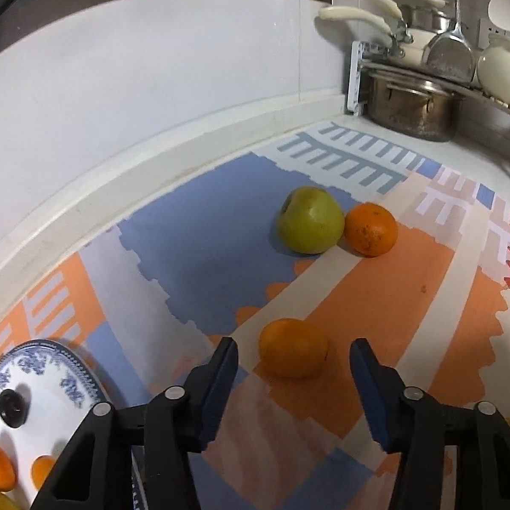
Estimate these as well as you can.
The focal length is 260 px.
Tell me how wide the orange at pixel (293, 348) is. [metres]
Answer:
0.036 m
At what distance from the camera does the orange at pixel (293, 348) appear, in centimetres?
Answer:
12.1 cm
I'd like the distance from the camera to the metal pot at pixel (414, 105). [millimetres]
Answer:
342 mm
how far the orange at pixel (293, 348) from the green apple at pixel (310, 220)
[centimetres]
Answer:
8.3 cm
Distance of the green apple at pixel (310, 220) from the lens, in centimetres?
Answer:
16.4 cm
